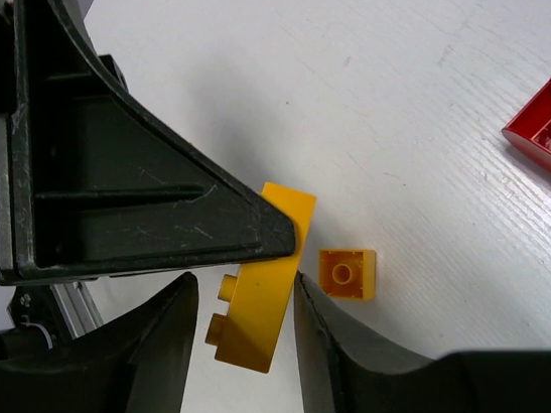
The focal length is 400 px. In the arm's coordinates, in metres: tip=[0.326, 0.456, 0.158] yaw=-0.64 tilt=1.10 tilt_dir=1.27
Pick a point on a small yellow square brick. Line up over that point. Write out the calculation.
Small yellow square brick: at (348, 274)
Spot straight below the gripper: (245, 282)
Offset right in the image ≈ -0.006 m (measured in the arm's xy plane; from this camera angle, the point appears right of the landing spot)
Offset up in the image ≈ 0.006 m
Image right, in the arm's axes = (cos(yaw), sin(yaw)) = (cos(-0.64), sin(-0.64)) = (0.802, -0.597)
Image up, in the arm's axes = (-sin(yaw), cos(yaw)) = (0.597, 0.802)
Move = offset right · image right + offset up · image up = -0.006 · (0.802, -0.597) + 0.006 · (0.597, 0.802) = (-0.001, 0.008) m
New position = tip + move = (0.326, 0.456) + (-0.001, 0.008) = (0.325, 0.464) m
Distance to move = √((-0.001)² + 0.008²) = 0.008 m
Lined up before the move (within 0.02 m)? 0.008 < 0.02, so yes
